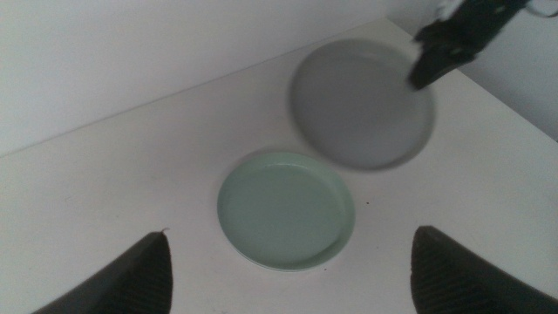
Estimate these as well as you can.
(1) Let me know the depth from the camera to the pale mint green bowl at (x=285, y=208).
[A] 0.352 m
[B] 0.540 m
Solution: B
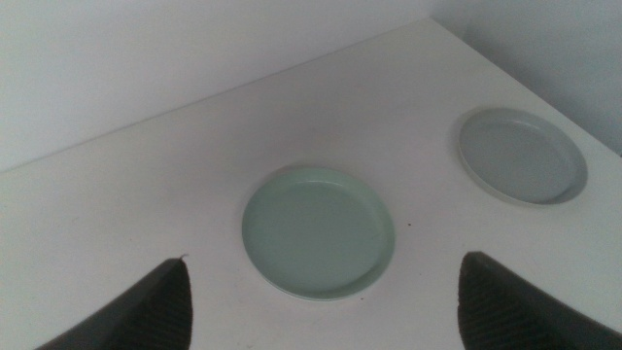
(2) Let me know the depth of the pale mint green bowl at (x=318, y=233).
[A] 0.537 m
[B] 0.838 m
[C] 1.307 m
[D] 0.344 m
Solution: A
